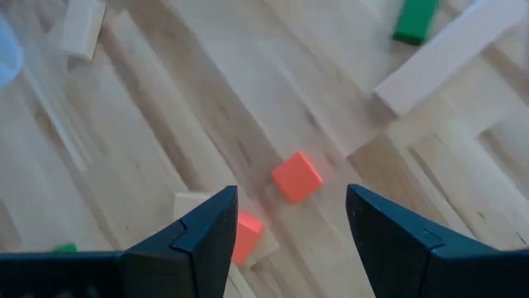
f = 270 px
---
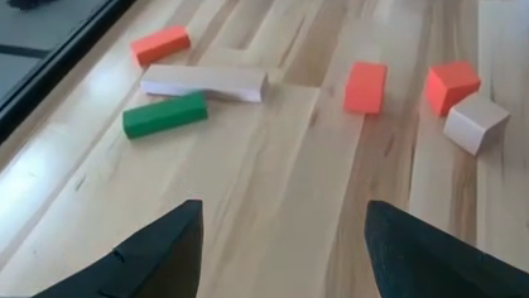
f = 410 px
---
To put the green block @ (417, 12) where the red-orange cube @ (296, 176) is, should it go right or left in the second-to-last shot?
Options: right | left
left
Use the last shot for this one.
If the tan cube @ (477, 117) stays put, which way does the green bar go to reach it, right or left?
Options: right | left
right
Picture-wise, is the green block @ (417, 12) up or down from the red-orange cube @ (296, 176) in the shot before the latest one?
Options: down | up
up
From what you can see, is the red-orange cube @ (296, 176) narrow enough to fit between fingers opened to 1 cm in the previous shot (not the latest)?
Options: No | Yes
No
